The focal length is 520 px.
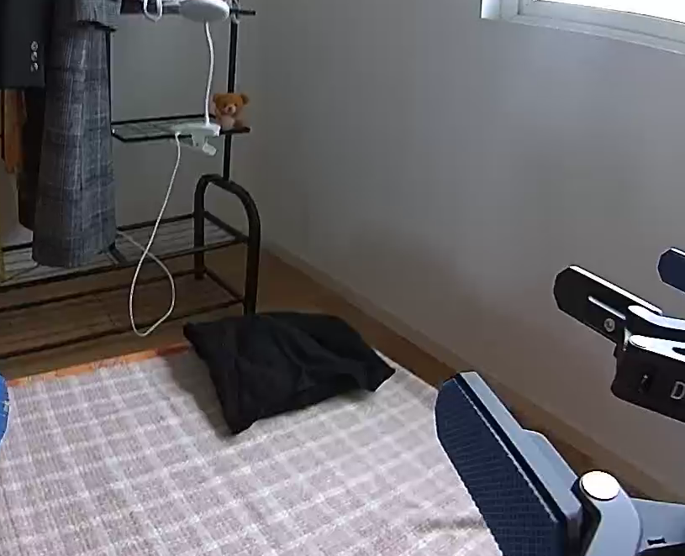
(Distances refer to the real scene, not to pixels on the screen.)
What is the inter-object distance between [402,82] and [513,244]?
1.672 ft

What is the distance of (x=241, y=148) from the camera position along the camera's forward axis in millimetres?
1790

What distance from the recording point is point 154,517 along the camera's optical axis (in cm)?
47.4

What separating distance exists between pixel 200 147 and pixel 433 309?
739mm

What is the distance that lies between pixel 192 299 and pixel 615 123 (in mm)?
1196

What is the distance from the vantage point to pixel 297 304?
1587 millimetres

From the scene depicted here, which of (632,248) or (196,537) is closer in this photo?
(196,537)

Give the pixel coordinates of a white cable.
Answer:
[134,287]

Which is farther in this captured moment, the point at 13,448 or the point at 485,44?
the point at 485,44

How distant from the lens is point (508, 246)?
3.912 ft

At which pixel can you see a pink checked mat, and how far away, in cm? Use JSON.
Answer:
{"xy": [173, 535], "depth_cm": 46.1}

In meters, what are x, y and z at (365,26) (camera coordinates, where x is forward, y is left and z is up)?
(1.339, -0.090, 0.693)

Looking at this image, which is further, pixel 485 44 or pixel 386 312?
pixel 386 312

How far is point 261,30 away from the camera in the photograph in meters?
1.643

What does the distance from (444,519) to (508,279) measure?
765 mm

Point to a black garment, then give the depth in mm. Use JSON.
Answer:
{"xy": [287, 367], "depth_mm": 699}

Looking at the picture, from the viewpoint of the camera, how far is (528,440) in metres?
0.090

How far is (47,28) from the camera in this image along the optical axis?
0.715 meters

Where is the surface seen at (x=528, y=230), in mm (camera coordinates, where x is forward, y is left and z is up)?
(1143, -432, 99)

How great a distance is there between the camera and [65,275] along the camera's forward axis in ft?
3.504
